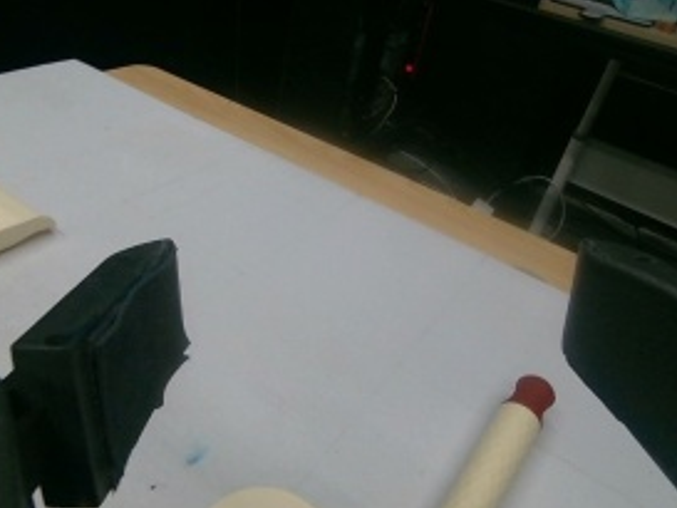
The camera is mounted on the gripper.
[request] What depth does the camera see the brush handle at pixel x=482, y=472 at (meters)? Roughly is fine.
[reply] Around 0.25 m.
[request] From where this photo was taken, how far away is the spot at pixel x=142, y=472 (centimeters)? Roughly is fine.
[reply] Around 24 cm.
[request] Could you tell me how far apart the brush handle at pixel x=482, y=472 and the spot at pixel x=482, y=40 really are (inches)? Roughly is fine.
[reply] Around 69 in.
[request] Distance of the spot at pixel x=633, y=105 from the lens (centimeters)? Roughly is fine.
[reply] Around 147 cm.
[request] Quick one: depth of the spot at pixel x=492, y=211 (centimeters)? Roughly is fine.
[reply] Around 181 cm.
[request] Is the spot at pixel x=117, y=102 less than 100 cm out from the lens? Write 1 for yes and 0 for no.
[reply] 1
